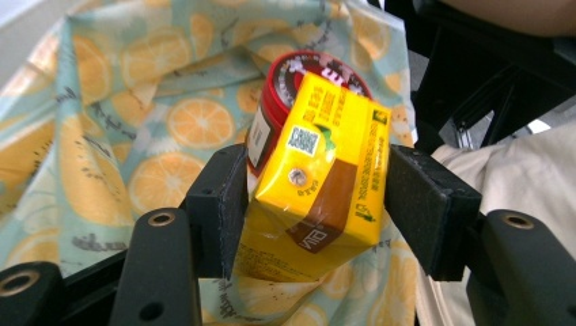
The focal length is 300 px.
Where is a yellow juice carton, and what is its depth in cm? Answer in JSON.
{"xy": [313, 224], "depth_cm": 8.9}
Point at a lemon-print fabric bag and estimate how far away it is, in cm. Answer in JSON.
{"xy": [131, 95], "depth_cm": 17.9}
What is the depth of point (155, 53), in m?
0.179
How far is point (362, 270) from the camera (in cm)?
14.3
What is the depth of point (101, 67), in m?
0.152
